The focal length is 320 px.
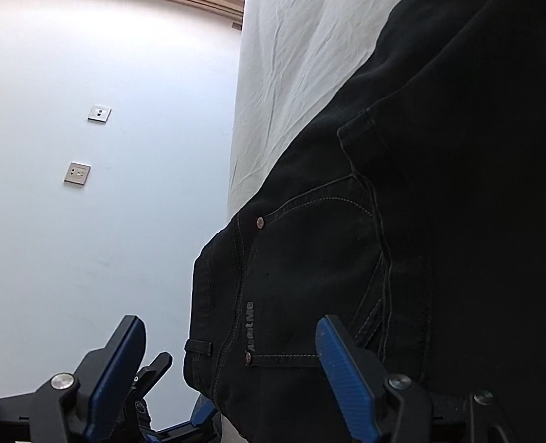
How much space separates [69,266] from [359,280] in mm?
1090

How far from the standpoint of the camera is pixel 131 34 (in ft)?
5.44

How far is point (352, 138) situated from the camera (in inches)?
6.10

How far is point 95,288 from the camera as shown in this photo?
3.140 ft

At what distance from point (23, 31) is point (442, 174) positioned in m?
2.30

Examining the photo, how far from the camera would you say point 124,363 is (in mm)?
83

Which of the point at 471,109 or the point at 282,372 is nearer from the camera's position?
the point at 471,109

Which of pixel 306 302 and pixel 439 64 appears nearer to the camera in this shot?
pixel 439 64

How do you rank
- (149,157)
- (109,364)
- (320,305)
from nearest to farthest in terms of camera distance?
(109,364), (320,305), (149,157)

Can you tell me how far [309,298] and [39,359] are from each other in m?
1.04

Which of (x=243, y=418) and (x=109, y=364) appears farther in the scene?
(x=243, y=418)

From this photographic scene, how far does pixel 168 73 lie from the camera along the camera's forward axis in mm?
1608

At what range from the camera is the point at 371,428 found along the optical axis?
6.4cm

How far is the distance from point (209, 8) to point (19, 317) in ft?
8.56

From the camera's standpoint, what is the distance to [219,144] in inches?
59.56

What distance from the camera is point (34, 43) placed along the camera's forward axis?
125.3 cm

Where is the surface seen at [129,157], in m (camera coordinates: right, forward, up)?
(-0.616, 1.247, 0.286)

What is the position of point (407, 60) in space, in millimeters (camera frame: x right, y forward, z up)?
(71, 135, 81)

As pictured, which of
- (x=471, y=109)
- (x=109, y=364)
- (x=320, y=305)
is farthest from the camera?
(x=320, y=305)

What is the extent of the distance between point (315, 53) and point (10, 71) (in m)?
1.75

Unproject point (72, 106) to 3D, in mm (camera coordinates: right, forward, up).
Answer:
(-937, 1212, 569)

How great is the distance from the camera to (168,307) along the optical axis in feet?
3.47

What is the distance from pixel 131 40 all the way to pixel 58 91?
0.69 meters
